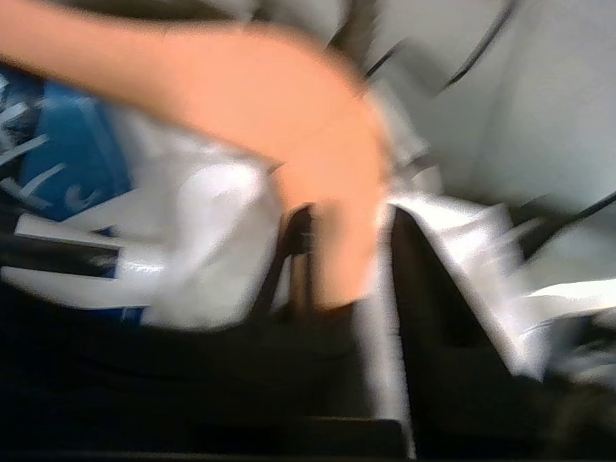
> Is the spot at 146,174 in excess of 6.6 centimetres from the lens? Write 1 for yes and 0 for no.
1
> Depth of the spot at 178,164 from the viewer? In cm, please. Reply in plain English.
Roughly 14.2 centimetres.
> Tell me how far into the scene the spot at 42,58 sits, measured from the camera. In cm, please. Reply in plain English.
It's roughly 12.7 centimetres from the lens.
